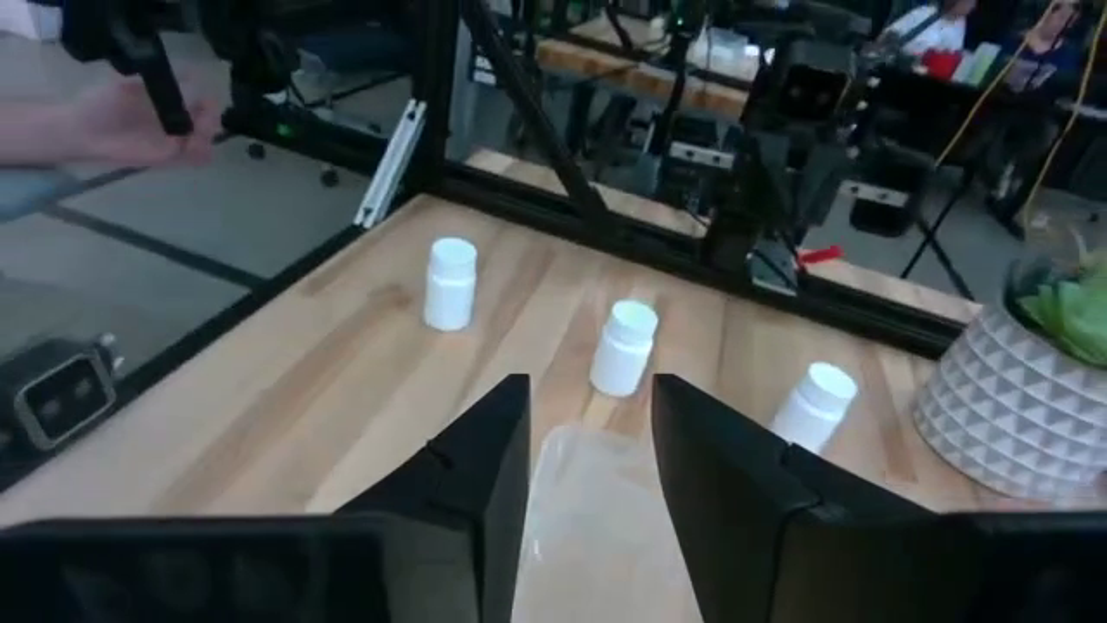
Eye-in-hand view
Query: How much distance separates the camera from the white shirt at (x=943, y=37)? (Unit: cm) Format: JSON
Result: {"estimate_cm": 283}
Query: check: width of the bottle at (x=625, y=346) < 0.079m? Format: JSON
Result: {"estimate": true}
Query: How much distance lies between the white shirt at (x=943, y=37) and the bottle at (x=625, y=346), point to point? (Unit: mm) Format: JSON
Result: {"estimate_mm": 3401}
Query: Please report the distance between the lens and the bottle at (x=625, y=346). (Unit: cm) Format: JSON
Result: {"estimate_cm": 43}
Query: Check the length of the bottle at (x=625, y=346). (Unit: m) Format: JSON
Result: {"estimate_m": 0.08}
